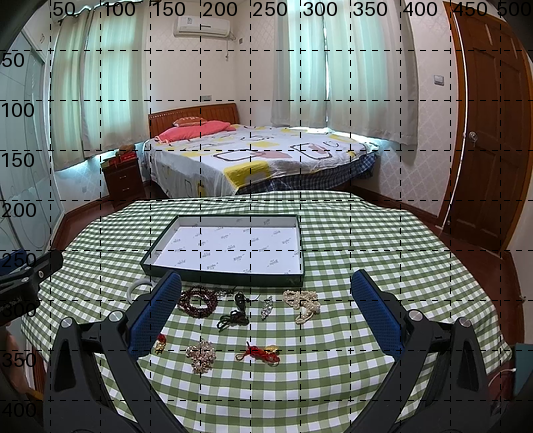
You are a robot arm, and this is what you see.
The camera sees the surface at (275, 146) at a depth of 4 feet.
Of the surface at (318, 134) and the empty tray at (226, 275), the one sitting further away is the surface at (318, 134).
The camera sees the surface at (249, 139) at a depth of 5 feet.
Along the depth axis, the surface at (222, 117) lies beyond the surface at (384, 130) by 4 feet.
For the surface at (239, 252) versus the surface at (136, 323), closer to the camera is the surface at (136, 323).
